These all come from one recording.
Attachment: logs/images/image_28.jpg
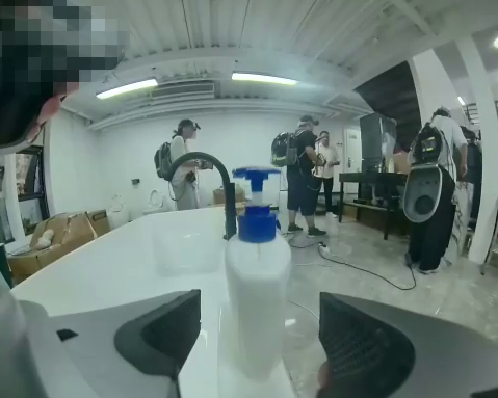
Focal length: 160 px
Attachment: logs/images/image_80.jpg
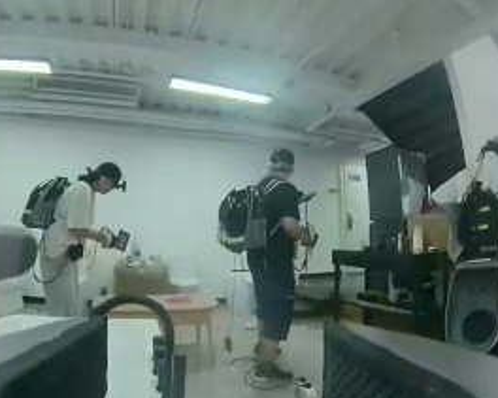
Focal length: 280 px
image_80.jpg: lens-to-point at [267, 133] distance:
406 centimetres
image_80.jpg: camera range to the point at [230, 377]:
175 centimetres
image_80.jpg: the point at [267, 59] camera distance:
275 centimetres
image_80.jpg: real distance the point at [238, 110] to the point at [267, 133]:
54 centimetres
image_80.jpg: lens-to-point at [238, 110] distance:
404 centimetres
